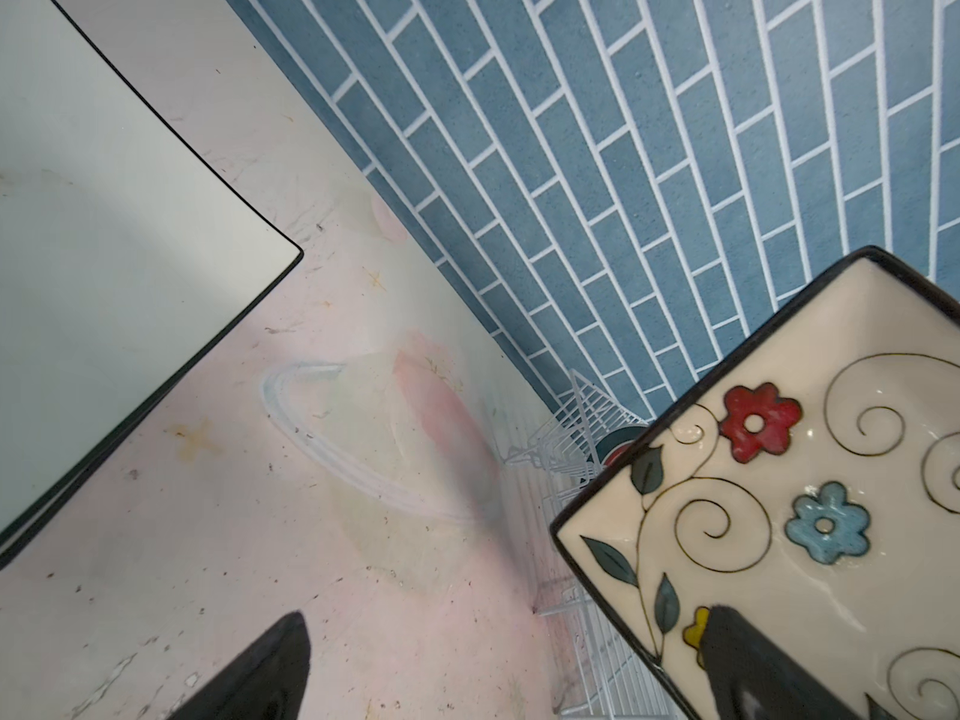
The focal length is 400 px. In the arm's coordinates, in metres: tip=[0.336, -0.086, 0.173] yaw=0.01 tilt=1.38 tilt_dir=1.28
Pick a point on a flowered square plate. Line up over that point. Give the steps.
Flowered square plate: pixel (858, 491)
Spot straight below the gripper: (151, 705)
Gap right in the picture ≈ 0.169 m
Gap up in the picture ≈ 0.078 m
Picture right, in the arm's axes = (cos(yaw), sin(yaw)) = (cos(0.01), sin(0.01)) = (1.000, 0.010)
Picture up, in the arm's axes = (-sin(yaw), cos(yaw)) = (-0.010, 1.000)
Move = gap right × picture right + gap up × picture up = 0.169 × (1.000, 0.010) + 0.078 × (-0.010, 1.000) = (0.168, 0.080) m
New position = tip + move = (0.336, -0.086) + (0.168, 0.080) = (0.504, -0.006) m
Distance to move = √(0.168² + 0.080²) = 0.186 m
Lined up to begin with (within 0.02 m)? 0.186 ≥ 0.02, so no
